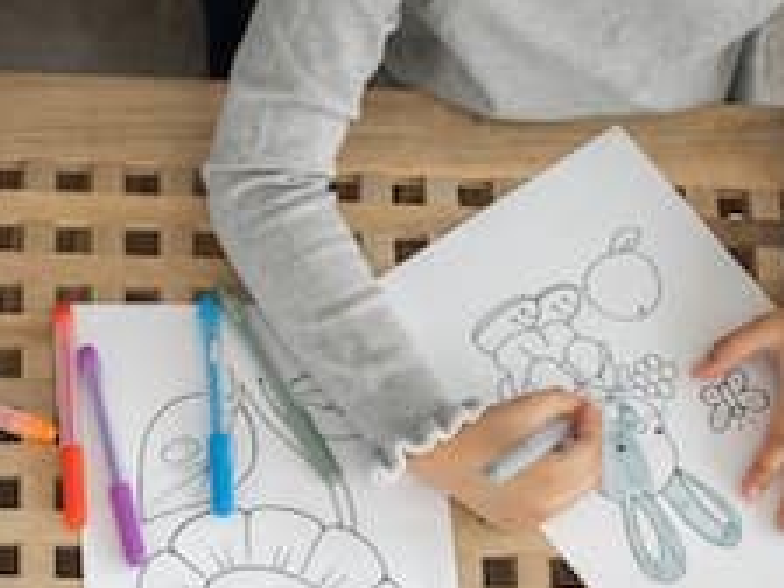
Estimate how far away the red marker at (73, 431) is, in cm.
89.6
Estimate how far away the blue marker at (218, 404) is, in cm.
91.0
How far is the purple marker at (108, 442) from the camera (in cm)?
88.9
